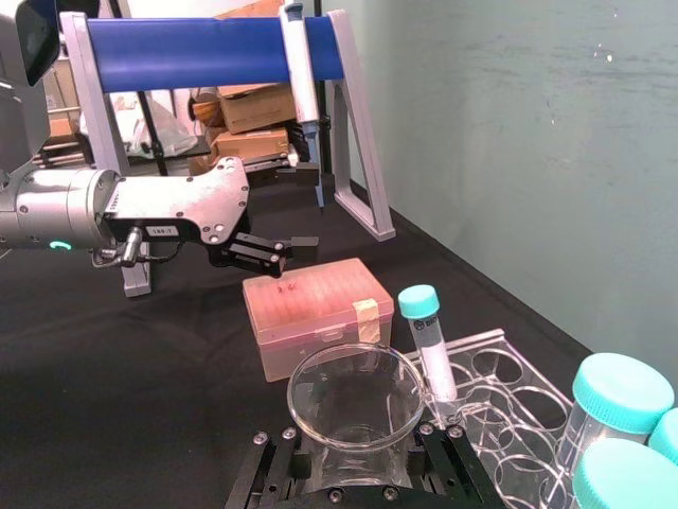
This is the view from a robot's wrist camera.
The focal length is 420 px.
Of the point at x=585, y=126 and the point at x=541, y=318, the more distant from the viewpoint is the point at x=585, y=126.
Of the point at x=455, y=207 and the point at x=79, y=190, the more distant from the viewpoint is the point at x=455, y=207.
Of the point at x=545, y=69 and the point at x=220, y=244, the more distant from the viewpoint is the point at x=545, y=69.
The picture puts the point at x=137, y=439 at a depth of 30.1 centimetres.
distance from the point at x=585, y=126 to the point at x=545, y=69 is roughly 13.8 centimetres
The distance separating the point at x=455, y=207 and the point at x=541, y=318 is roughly 74.8 centimetres.
